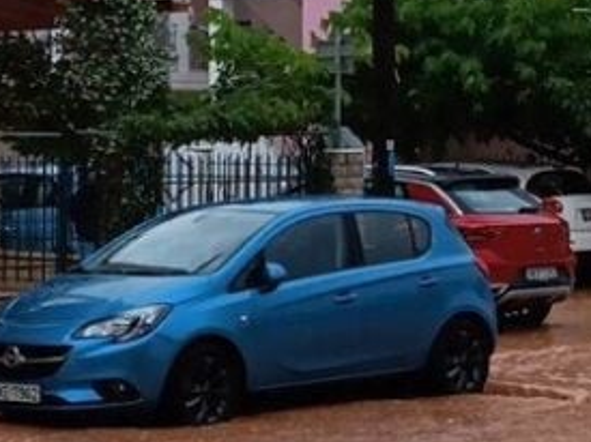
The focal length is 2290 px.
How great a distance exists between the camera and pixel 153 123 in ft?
71.0

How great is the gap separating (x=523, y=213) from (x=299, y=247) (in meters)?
8.14

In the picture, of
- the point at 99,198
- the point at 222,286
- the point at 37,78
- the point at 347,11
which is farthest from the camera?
the point at 347,11

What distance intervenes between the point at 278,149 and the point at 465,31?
8.66 meters

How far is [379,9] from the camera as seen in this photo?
25.4 metres

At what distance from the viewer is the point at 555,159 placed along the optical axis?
3317 centimetres

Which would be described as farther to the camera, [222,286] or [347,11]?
[347,11]

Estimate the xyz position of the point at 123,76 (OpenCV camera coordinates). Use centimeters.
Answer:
(-180, -152, 2412)

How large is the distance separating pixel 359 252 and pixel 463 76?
13.6 m

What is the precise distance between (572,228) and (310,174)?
24.2 ft

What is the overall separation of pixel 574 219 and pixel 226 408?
1415 cm

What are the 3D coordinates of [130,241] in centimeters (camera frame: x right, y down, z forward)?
(-127, 16, 1766)

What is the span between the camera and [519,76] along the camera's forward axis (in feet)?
102

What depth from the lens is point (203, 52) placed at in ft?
99.8

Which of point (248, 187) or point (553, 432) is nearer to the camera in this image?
point (553, 432)

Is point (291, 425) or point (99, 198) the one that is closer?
point (291, 425)

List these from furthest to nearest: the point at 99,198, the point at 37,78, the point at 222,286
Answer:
the point at 37,78, the point at 99,198, the point at 222,286

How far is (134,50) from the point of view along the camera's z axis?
24.3 m

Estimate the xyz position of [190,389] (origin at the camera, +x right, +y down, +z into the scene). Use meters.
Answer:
(-0.75, 1.20, 16.23)

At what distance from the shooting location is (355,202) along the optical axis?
1783 cm

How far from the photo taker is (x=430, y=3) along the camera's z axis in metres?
31.7

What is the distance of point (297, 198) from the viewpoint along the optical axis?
18.1m

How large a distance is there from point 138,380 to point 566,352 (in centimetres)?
745
